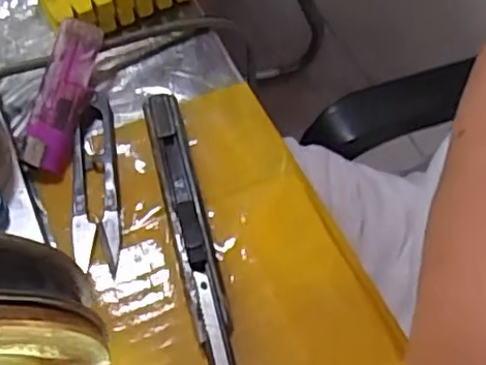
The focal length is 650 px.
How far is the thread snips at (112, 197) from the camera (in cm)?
32.8
